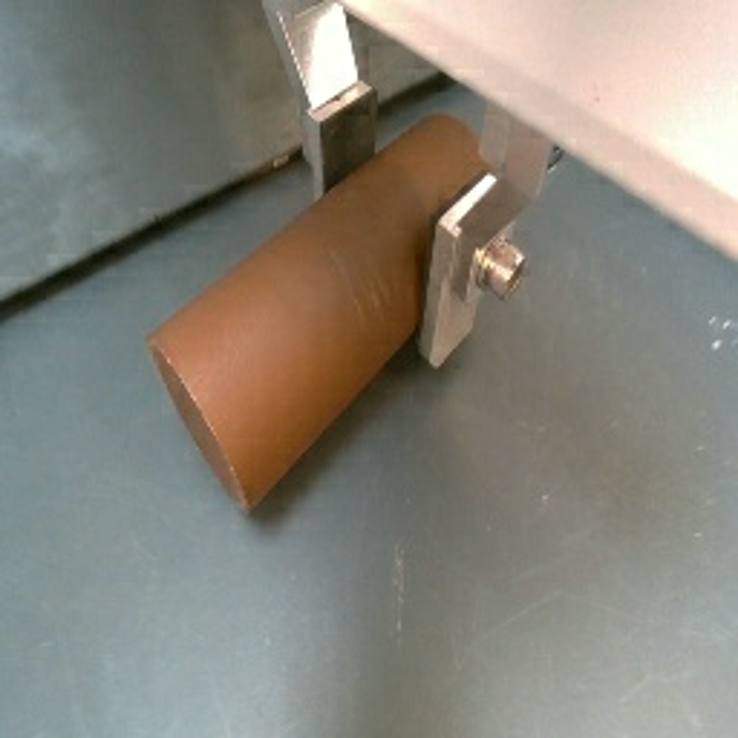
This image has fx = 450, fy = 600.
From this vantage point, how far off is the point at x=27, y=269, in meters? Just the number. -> 0.156
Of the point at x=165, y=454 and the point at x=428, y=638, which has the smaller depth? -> point at x=428, y=638
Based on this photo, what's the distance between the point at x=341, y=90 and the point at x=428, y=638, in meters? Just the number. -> 0.113
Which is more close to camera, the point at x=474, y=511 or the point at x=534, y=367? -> point at x=474, y=511
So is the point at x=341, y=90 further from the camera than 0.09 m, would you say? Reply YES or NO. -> YES.
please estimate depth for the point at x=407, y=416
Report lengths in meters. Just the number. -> 0.140
